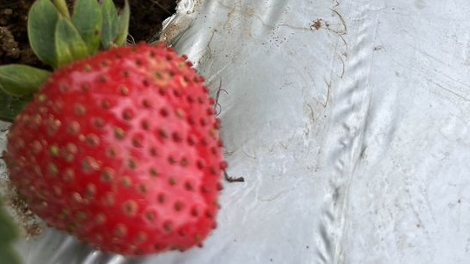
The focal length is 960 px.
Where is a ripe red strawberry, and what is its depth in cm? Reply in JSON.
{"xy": [122, 151], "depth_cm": 15.3}
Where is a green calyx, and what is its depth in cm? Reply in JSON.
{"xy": [56, 46], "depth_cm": 16.2}
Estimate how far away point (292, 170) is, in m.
0.190
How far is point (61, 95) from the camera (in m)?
0.156
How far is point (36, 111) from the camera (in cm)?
15.8
